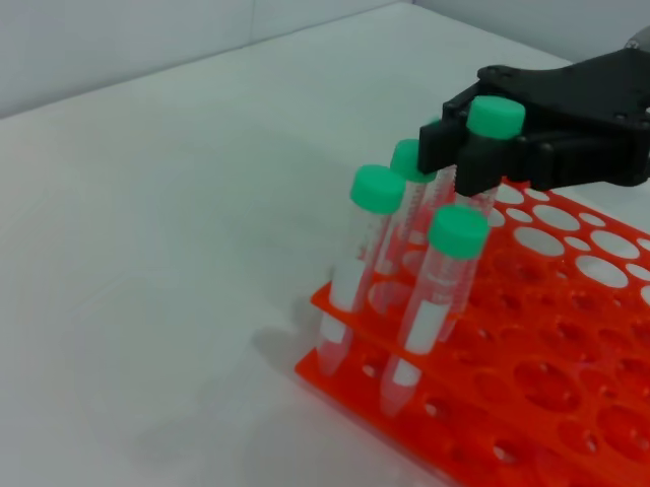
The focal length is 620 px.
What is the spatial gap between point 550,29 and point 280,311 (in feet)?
2.337

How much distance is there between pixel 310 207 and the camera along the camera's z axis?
0.429m

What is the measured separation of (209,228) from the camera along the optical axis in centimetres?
38.6

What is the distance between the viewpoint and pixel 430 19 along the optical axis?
86.7 cm

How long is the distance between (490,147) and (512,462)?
0.140 metres

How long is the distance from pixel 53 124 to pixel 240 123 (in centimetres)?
14.0

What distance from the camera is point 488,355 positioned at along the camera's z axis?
27.8cm

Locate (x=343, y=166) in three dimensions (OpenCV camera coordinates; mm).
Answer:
(20, -63, 485)

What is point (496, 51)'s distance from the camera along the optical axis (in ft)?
2.660

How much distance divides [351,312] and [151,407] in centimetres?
9.8

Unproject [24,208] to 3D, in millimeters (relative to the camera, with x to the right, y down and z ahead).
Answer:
(-172, -22, 366)

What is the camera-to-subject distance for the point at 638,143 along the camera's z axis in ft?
0.769

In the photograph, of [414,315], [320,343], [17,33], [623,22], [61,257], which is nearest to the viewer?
[414,315]

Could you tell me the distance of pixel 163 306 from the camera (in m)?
0.324

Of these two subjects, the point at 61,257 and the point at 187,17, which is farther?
the point at 187,17

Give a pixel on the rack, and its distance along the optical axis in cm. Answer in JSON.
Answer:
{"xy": [569, 406], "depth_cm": 26.7}

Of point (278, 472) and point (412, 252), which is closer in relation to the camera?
point (278, 472)

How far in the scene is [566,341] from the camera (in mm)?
302
